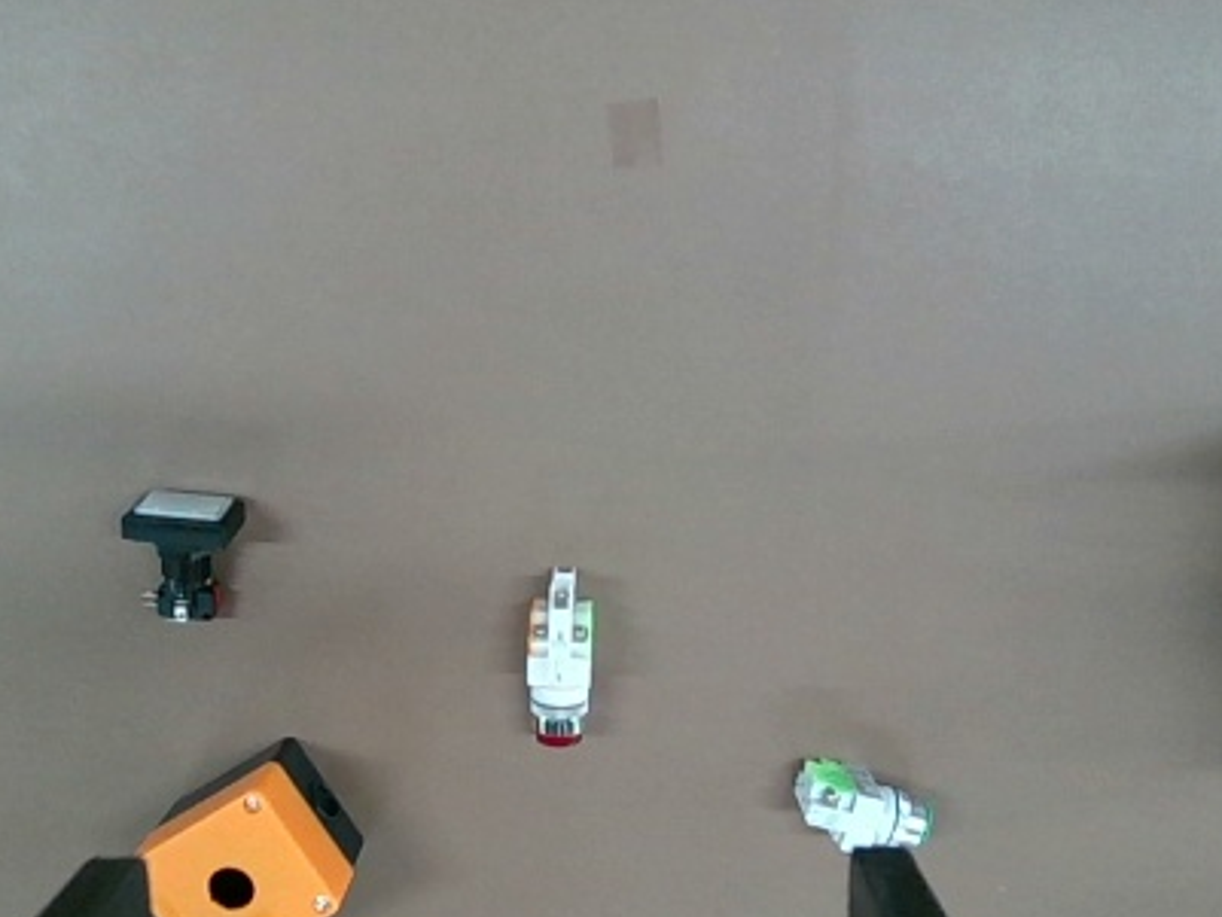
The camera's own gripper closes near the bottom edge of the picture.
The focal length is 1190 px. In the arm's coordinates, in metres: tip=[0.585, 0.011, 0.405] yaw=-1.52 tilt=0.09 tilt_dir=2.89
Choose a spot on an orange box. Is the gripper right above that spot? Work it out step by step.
Orange box: at (251, 860)
Where the gripper would land: (583, 419)
Error right in the image ≈ -0.152 m
Error up in the image ≈ -0.191 m
Image right, in the arm's axes = (cos(yaw), sin(yaw)) = (cos(-1.52), sin(-1.52)) = (0.051, -0.999)
Image up, in the arm's axes = (-sin(yaw), cos(yaw)) = (0.999, 0.051)
Move = error right × image right + error up × image up = -0.152 × (0.051, -0.999) + (-0.191) × (0.999, 0.051) = (-0.199, 0.142) m
New position = tip + move = (0.585, 0.011) + (-0.199, 0.142) = (0.386, 0.153) m
Distance to move = √((-0.199)² + 0.142²) = 0.244 m
Lined up (within 0.02 m)? 0.244 ≥ 0.02, so no
